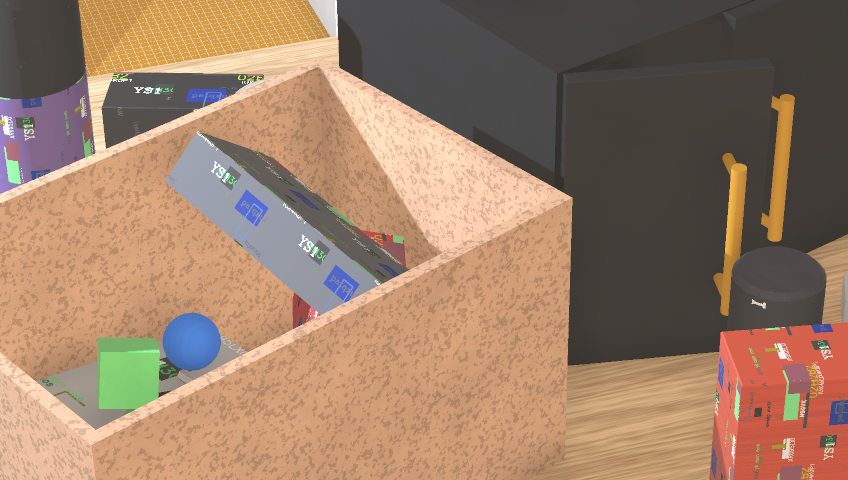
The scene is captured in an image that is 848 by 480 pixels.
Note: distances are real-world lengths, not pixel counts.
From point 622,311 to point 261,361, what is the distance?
1.341ft

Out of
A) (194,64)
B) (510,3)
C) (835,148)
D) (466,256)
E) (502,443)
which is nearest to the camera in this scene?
(466,256)

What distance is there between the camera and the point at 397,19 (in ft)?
5.468

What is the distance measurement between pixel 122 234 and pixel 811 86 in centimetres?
53.9

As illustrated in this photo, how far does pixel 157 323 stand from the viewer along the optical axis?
1581mm

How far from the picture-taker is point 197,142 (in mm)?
1472

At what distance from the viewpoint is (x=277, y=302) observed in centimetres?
165.9

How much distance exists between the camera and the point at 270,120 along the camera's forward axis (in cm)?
157.3

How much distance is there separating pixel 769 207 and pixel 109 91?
56.7cm

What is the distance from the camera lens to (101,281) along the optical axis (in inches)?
60.07

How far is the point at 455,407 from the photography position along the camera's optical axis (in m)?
1.440

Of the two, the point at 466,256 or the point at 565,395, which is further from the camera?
the point at 565,395

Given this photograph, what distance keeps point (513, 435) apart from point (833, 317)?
32.9cm

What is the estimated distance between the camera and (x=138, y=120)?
183.9 cm

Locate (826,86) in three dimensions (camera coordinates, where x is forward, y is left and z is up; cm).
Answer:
(167.8, -31.0, 11.8)

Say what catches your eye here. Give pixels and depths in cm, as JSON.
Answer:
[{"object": "ball", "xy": [191, 341], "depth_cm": 149.0}]

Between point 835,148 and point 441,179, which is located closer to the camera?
point 441,179

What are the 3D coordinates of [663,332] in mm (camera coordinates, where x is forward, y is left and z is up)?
(1635, -179, -69)
